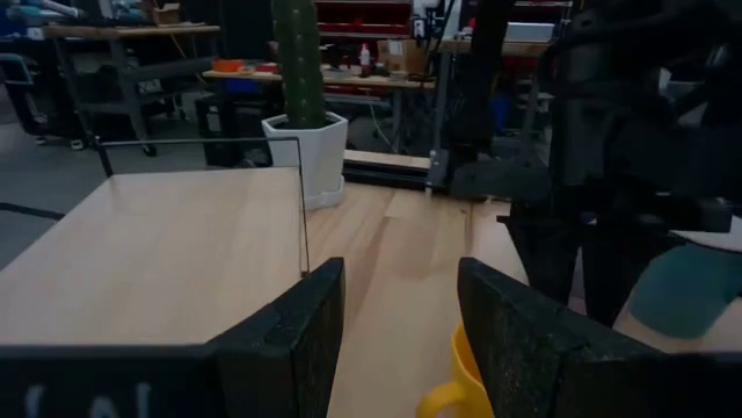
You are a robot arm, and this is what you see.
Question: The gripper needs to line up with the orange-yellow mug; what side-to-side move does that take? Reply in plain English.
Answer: About 4.8 cm to the right, I think.

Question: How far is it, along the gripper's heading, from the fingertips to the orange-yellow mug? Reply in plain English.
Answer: Close to 9.4 cm.

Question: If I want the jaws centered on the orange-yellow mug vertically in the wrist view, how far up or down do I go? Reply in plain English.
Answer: It's 14.1 cm down.

